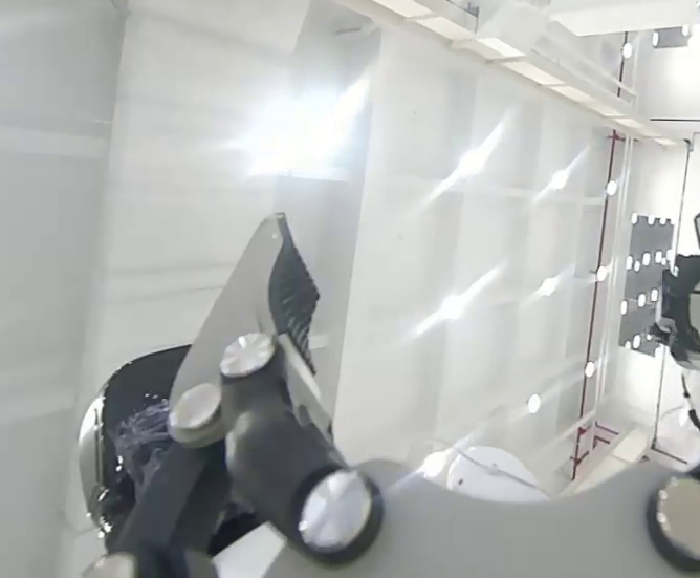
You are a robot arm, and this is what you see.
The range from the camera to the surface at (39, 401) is 5.54 m.
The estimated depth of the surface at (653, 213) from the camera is 7.39 m.
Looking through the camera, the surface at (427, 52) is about 5.83 m away.
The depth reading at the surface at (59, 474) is 5.87 m.
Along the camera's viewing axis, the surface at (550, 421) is 8.11 m out.
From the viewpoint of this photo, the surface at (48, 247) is 5.11 m away.
